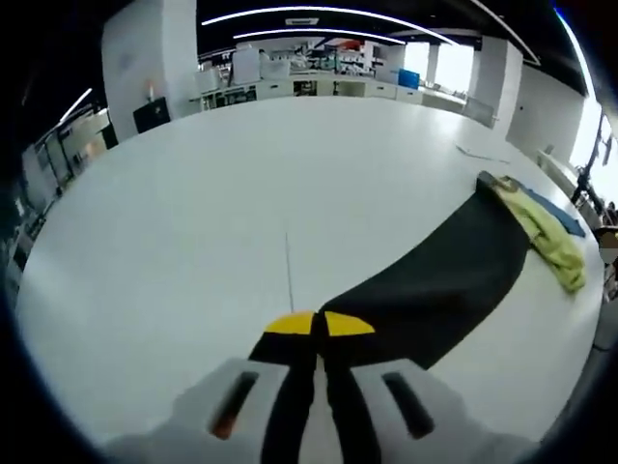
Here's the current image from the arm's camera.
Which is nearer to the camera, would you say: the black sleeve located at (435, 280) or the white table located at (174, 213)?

The black sleeve

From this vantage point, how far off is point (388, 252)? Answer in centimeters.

19.6cm

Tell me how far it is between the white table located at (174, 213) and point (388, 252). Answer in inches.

11.5in

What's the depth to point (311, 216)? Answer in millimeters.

237mm

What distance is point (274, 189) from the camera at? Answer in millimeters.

279mm

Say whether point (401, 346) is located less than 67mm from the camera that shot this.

No

